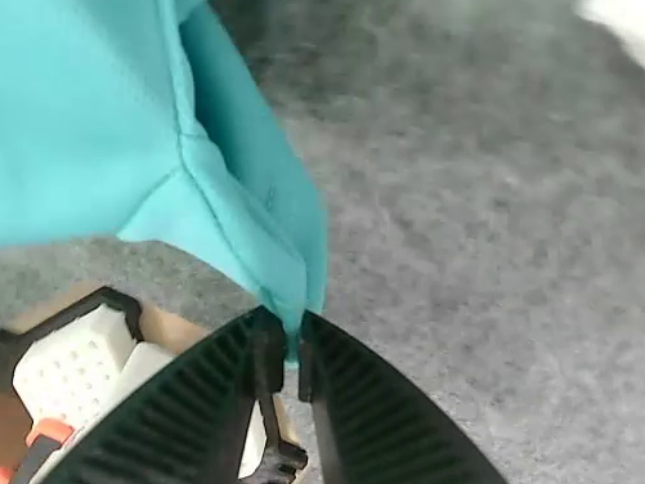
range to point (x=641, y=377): 21.8 centimeters.
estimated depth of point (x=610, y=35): 14.9 centimeters.
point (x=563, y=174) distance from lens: 17.4 centimeters.
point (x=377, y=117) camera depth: 17.0 centimeters.
